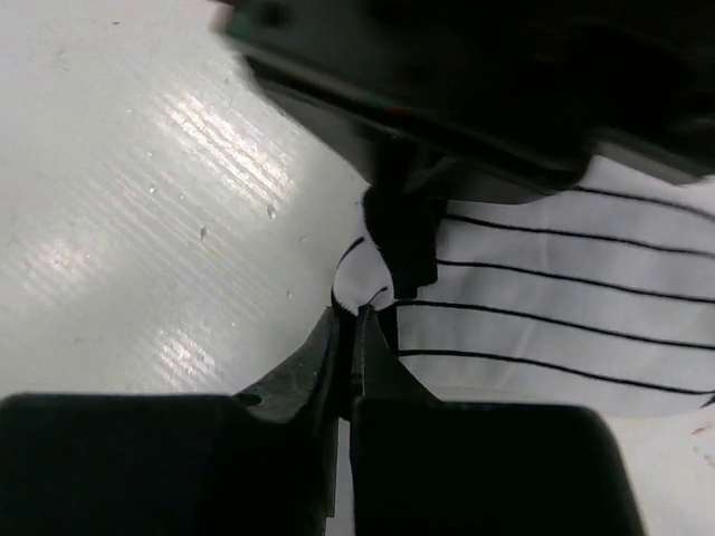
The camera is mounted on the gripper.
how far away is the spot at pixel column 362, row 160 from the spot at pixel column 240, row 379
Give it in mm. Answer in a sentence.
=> distance from the spot at pixel column 240, row 379 to the spot at pixel column 362, row 160 is roughly 85 mm
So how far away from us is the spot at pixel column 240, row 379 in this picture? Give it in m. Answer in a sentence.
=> The depth of the spot at pixel column 240, row 379 is 0.148 m.
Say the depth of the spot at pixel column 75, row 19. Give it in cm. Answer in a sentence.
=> In camera coordinates, the spot at pixel column 75, row 19 has a depth of 15.1 cm.
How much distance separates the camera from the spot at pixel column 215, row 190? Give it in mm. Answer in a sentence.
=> The depth of the spot at pixel column 215, row 190 is 152 mm.
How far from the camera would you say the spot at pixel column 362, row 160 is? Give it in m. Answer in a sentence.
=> The camera sees the spot at pixel column 362, row 160 at a depth of 0.115 m.
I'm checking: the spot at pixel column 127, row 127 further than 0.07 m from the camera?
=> yes
